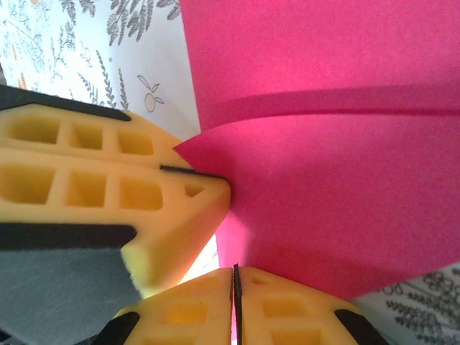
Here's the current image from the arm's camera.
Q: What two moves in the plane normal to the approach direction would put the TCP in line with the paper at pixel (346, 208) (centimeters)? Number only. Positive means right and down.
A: (2.4, -3.8)
